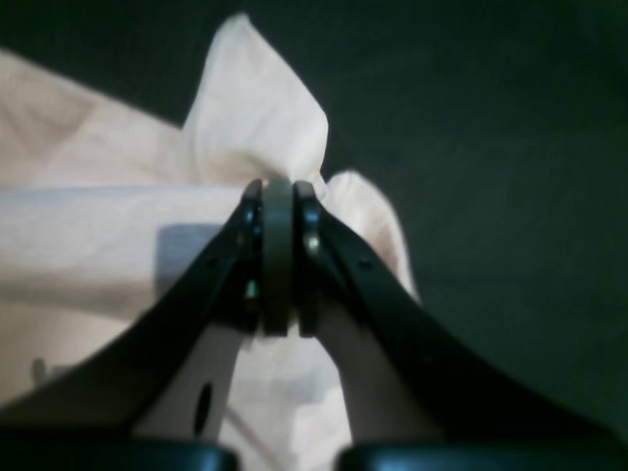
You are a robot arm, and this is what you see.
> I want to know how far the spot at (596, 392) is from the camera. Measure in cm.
Looks like 24.7 cm.
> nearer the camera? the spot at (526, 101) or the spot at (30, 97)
The spot at (30, 97) is nearer the lens.
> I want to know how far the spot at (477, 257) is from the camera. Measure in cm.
Its depth is about 20.9 cm.
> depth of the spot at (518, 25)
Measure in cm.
Roughly 20.2 cm.
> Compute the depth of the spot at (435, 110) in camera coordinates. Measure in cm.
Its depth is about 19.3 cm.
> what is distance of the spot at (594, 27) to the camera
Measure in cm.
Around 21.7 cm.
